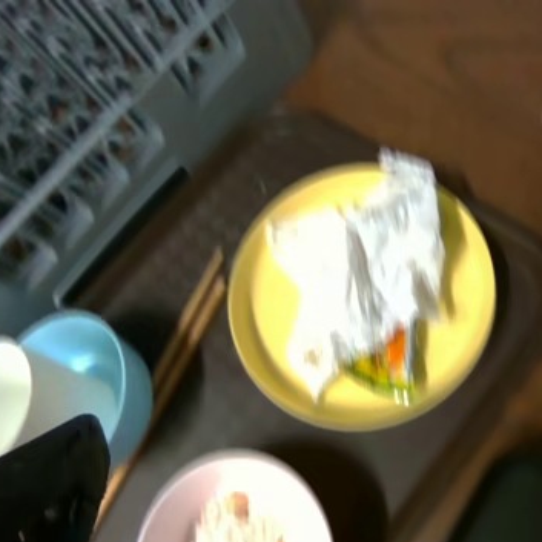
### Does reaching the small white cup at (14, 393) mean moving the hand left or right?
Left.

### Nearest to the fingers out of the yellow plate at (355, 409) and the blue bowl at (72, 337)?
The yellow plate.

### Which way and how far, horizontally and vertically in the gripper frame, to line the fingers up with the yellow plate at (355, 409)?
0.7 cm right; 14.4 cm down.

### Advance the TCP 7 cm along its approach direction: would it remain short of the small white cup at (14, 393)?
Yes.

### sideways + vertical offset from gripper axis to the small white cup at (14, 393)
19.2 cm left; 11.1 cm down.

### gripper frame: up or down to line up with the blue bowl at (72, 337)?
Down.

